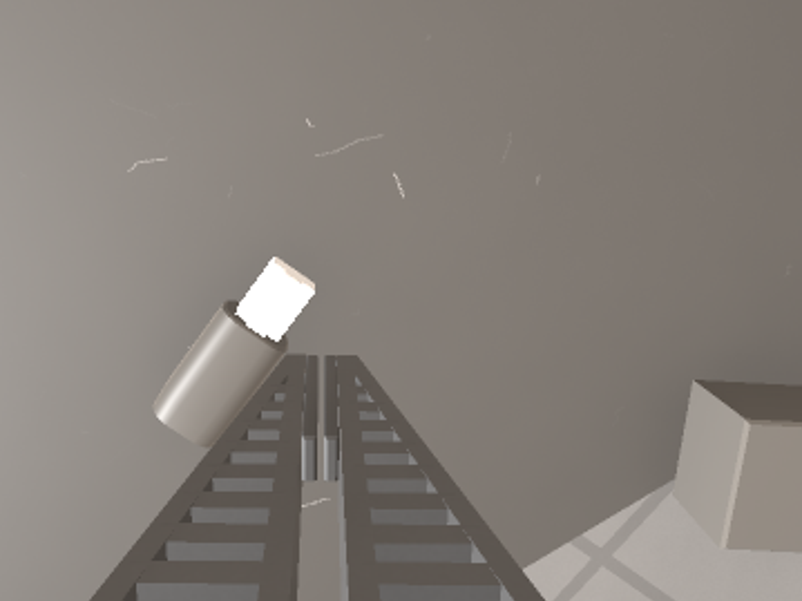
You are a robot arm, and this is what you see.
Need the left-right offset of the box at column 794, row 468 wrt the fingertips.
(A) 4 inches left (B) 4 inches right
B
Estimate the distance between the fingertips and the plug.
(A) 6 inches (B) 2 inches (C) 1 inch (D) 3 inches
C
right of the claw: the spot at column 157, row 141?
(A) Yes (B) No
B
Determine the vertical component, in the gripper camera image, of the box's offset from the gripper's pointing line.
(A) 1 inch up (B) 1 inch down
B
